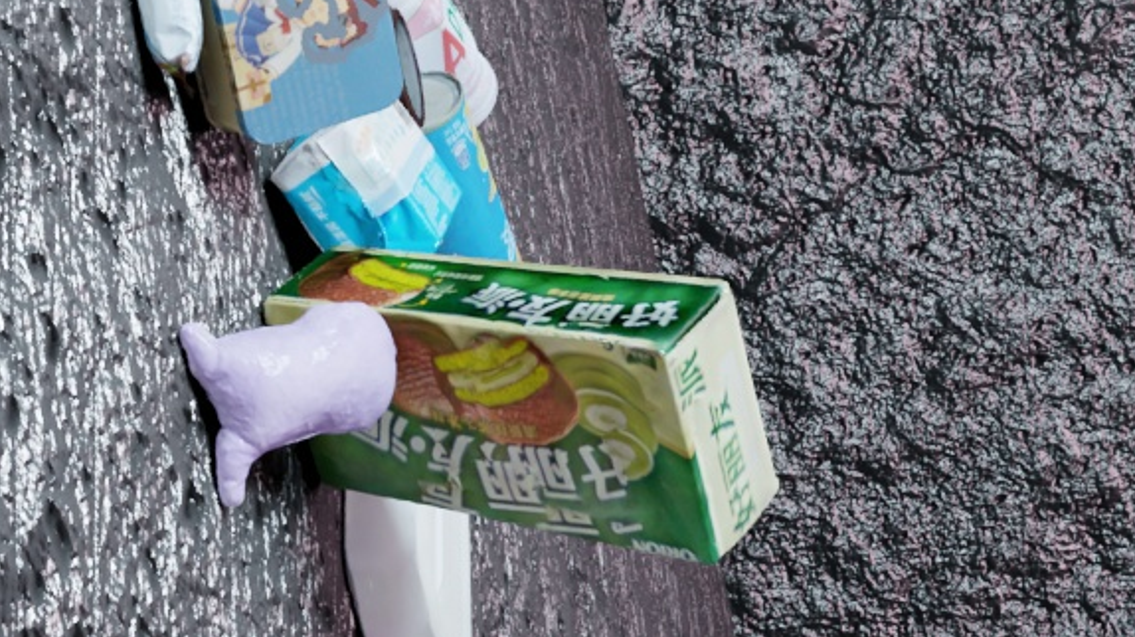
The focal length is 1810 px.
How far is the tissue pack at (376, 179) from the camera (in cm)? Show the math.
Edges: (269, 180), (455, 182)
True size ≈ 10.2 cm
Size in the image = √((455 - 269)² + (182 - 180)²) = 186 px
Distance = focal length × true size / size in the image = 1810 × 10.2 / 186 = 99.3 cm
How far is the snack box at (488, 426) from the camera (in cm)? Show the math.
Edges: (268, 323), (750, 365)
True size ≈ 22.9 cm
Size in the image = √((750 - 268)² + (365 - 323)²) = 484 px
Distance = focal length × true size / size in the image = 1810 × 22.9 / 484 = 85.6 cm
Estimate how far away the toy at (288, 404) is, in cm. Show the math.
Edges: (195, 380), (391, 330)
True size ≈ 9.0 cm
Size in the image = √((391 - 195)² + (380 - 330)²) = 202 px
Distance = focal length × true size / size in the image = 1810 × 9.0 / 202 = 80.6 cm
